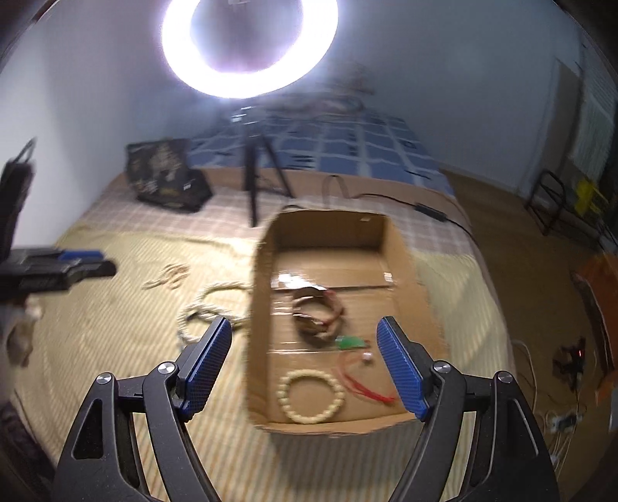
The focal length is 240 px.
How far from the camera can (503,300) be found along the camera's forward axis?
661 millimetres

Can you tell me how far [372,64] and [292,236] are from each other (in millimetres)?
1415

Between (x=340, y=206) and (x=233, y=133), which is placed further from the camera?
(x=233, y=133)

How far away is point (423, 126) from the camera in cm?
126.4

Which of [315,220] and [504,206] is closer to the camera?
[315,220]

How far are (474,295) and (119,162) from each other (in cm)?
95.4

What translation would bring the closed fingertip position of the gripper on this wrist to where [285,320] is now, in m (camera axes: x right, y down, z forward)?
(-0.022, 0.037, 0.138)

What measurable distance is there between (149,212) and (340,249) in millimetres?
405

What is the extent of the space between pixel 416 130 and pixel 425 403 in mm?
1679

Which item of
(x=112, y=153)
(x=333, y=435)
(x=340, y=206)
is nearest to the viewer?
(x=333, y=435)

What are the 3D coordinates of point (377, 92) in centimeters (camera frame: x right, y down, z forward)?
(46.3, -103.2, 118.0)

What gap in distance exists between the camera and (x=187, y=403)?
0.062 meters

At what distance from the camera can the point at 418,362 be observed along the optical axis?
0.252 feet

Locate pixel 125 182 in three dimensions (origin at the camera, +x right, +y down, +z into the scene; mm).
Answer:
(-533, -220, 538)

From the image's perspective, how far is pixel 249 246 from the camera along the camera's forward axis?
35.4 centimetres

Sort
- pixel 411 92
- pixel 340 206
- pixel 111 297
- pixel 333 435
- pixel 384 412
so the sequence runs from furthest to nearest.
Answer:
pixel 411 92, pixel 340 206, pixel 111 297, pixel 384 412, pixel 333 435

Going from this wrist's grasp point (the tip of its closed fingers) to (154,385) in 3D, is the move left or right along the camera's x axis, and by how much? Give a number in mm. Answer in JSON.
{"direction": "left", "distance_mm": 53}

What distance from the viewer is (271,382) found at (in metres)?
0.212

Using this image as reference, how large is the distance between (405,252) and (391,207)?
0.663 feet

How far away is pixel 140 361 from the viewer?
219 mm

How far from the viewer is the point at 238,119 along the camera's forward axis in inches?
12.98

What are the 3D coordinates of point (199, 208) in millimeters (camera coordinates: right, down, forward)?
(-208, -96, 437)

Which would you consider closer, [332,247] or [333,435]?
[333,435]

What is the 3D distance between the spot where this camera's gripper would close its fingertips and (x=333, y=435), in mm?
92

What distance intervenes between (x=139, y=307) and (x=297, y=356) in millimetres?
231

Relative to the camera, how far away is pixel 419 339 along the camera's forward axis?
8.56 inches

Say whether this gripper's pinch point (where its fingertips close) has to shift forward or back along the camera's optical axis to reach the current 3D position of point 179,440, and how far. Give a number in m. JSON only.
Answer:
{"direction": "back", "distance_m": 0.087}
